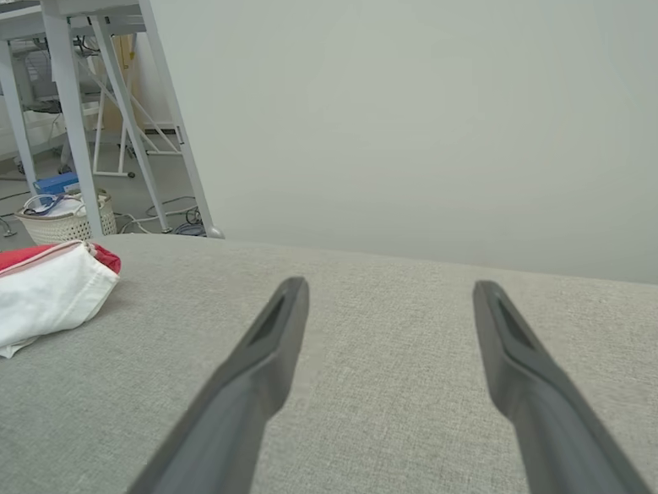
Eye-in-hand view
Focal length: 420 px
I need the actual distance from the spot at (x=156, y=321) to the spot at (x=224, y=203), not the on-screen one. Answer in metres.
0.513

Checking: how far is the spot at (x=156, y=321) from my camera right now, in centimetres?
39.3

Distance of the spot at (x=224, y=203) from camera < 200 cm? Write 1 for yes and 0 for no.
1

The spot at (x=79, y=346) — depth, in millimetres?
376

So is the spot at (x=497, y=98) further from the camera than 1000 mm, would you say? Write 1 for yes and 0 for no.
0

